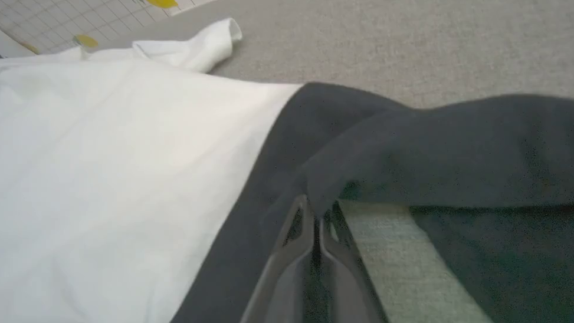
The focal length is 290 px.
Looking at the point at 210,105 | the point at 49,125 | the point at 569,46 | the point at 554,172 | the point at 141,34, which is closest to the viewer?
the point at 554,172

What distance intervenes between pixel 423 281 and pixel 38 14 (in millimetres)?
1236

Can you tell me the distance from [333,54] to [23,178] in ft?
0.76

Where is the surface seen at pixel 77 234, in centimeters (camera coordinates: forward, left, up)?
(16.7, 11.8, -4.1)

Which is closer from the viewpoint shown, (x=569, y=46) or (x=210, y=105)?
(x=569, y=46)

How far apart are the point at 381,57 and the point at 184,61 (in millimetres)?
134

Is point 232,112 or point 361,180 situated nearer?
point 361,180

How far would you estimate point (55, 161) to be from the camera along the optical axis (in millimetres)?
207

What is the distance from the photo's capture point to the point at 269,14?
0.22 m

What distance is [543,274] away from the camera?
79 millimetres

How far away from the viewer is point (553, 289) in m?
0.08

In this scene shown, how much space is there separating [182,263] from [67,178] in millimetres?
118

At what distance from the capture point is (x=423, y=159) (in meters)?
0.10

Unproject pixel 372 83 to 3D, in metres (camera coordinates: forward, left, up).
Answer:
(0.142, -0.042, 0.038)

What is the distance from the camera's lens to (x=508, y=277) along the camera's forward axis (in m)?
0.08

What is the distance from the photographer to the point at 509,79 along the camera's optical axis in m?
0.12

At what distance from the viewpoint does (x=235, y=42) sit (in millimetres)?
212

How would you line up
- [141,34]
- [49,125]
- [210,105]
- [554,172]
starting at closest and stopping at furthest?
1. [554,172]
2. [210,105]
3. [49,125]
4. [141,34]

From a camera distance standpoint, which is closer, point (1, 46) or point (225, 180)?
point (225, 180)

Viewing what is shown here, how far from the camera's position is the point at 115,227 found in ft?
0.52

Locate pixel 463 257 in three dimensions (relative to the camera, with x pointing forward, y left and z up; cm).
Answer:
(9.1, -5.9, -3.2)

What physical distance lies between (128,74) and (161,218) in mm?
120

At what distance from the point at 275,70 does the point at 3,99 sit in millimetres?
256
